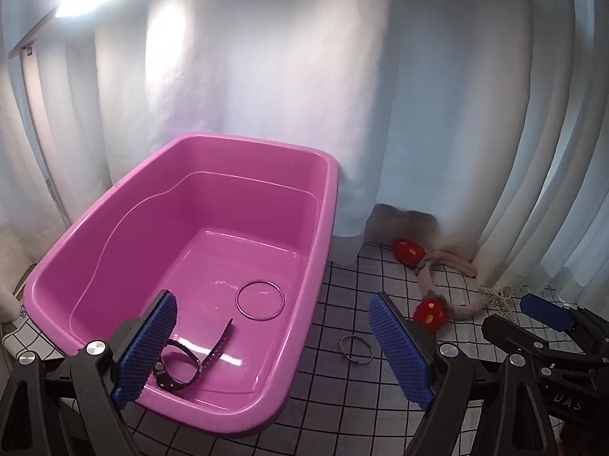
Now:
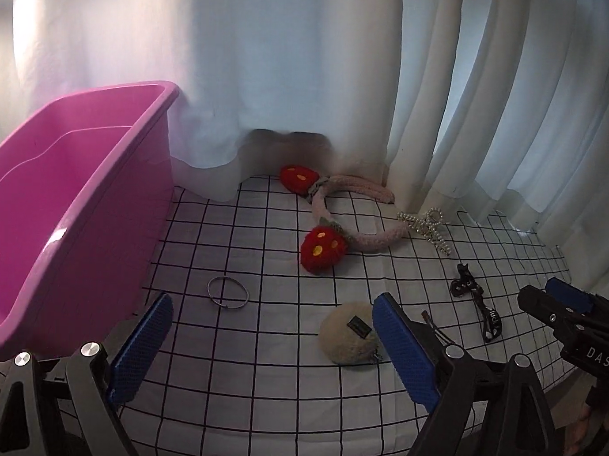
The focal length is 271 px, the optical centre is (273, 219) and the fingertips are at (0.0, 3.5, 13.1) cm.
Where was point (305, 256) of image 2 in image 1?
[419, 323]
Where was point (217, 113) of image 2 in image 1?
[367, 193]
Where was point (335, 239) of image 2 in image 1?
[441, 309]
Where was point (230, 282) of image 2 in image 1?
[357, 340]
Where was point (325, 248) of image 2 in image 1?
[434, 317]
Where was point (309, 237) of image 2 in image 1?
[421, 306]
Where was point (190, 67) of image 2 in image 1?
[357, 150]
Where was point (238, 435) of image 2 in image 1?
out of view
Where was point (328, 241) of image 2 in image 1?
[436, 311]
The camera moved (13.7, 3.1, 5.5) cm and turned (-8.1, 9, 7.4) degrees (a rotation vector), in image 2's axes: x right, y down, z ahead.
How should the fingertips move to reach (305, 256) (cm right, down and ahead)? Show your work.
In image 1: (419, 323)
Lens distortion: too large to triangulate
Depth by eye ≈ 33.7 cm
Right of the camera = (x - centre x) · depth / focal length = (305 - 273) · 33.7 / 271 = 4.0 cm
Down from the camera = (y - centre y) · depth / focal length = (256 - 219) · 33.7 / 271 = 4.6 cm
From the fingertips = (right, down, depth) - fingertips = (4.0, 4.6, 33.7) - (0.0, 3.5, 13.1) = (4.0, 1.1, 20.6) cm
Between the fingers? no
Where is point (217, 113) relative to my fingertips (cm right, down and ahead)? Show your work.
In image 1: (367, 193)
Lens distortion: too large to triangulate
Depth by eye ≈ 32.1 cm
Right of the camera ≈ -7.1 cm
Down from the camera ≈ -13.5 cm
From the fingertips = (right, down, depth) - fingertips = (-7.1, -13.5, 32.1) - (0.0, 3.5, 13.1) = (-7.1, -17.0, 19.0) cm
Between the fingers? no
